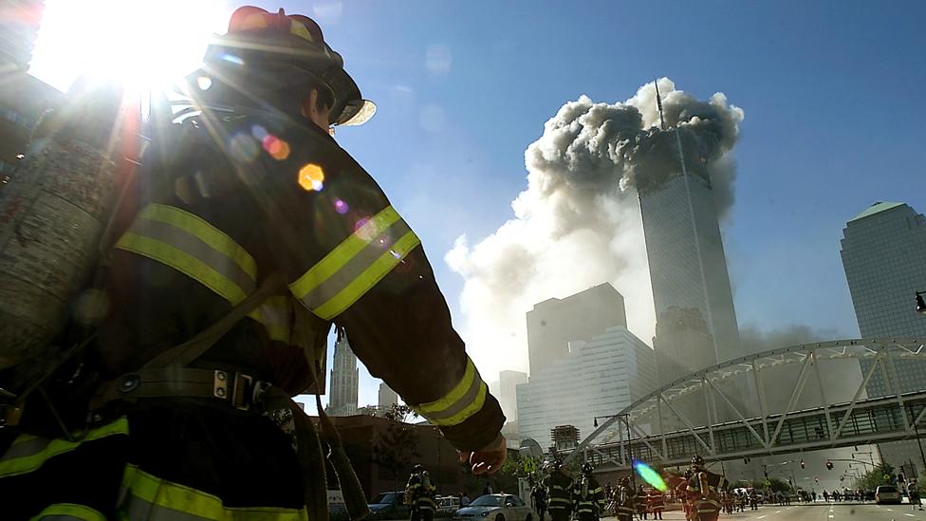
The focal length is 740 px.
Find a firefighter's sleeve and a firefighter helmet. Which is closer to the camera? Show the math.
Firefighter's sleeve: pixel (377, 289), depth ~ 116.7 cm
Firefighter helmet: pixel (284, 61), depth ~ 140.1 cm
Comparison: 116.7 < 140.1
Closer to the camera: firefighter's sleeve
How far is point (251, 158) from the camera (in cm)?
120.7
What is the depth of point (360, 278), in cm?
116.1
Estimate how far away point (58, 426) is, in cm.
103.6
